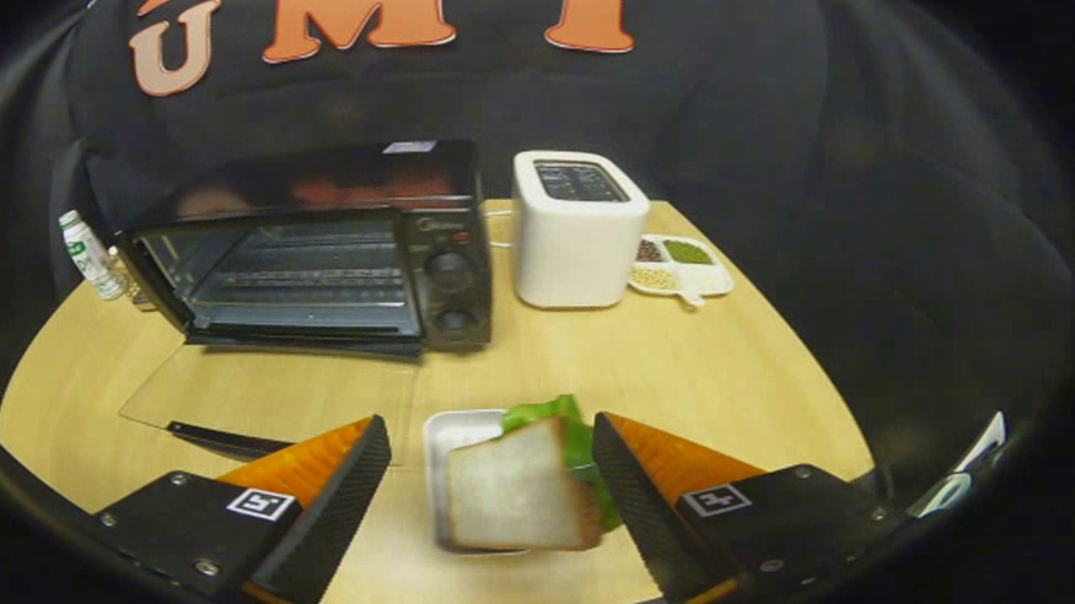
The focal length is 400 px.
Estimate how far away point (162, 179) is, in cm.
71.9
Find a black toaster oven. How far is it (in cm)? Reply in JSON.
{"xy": [250, 284], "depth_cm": 40.4}
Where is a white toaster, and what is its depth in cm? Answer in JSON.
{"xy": [582, 206], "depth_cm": 35.4}
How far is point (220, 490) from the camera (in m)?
0.07
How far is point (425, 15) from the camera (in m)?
0.53
